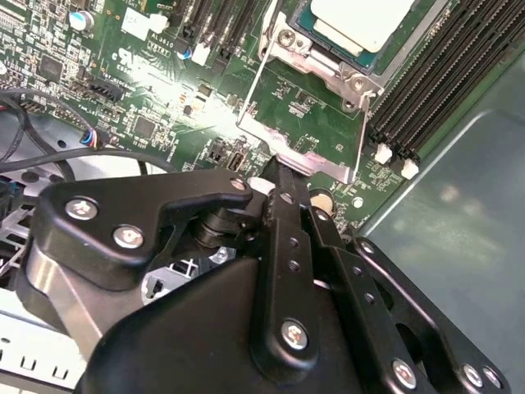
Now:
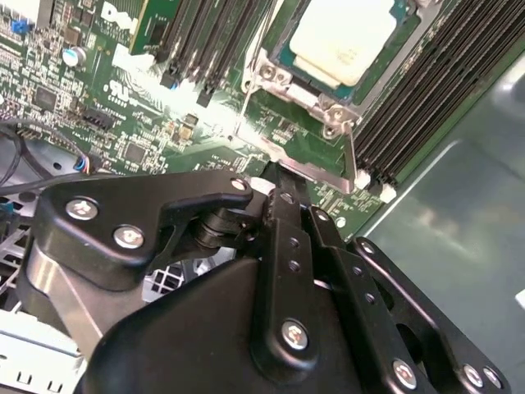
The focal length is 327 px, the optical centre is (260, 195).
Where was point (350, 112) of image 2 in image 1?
[372, 81]
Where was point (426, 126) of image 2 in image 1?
[451, 98]
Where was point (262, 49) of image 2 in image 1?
[280, 13]
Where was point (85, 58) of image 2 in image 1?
[93, 23]
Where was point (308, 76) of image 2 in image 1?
[328, 42]
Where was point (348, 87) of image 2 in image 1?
[371, 53]
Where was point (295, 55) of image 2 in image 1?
[316, 18]
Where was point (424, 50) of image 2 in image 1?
[452, 13]
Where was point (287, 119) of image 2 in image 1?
[305, 90]
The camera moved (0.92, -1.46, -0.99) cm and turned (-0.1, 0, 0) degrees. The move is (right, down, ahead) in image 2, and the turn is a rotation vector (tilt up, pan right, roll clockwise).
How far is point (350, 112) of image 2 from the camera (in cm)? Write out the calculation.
Match in image 1: (372, 81)
Lens distortion: small
With the camera's turn undone = (372, 81) rotated by (0.1, 0, 0) degrees = (372, 80)
Shift in y = 80 - 112 = -32 px
Pixels from centre = 80 - 195 = -115 px
Depth = (focal length · move down - pixels from centre · move ahead) / shift = (327 · (-1.46) - (-115) · (-0.99)) / (-32) = (-477.42 - 113.85) / (-32) = -591.27 / (-32) = 18.5 cm
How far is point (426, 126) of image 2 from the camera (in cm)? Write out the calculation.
Match in image 1: (451, 98)
Lens distortion: small
With the camera's turn undone = (451, 98) rotated by (0.1, 0, 0) degrees = (451, 97)
Shift in y = 97 - 126 = -29 px
Pixels from centre = 97 - 195 = -98 px
Depth = (focal length · move down - pixels from centre · move ahead) / shift = (327 · (-1.46) - (-98) · (-0.99)) / (-29) = (-477.42 - 97.02) / (-29) = -574.44 / (-29) = 19.8 cm
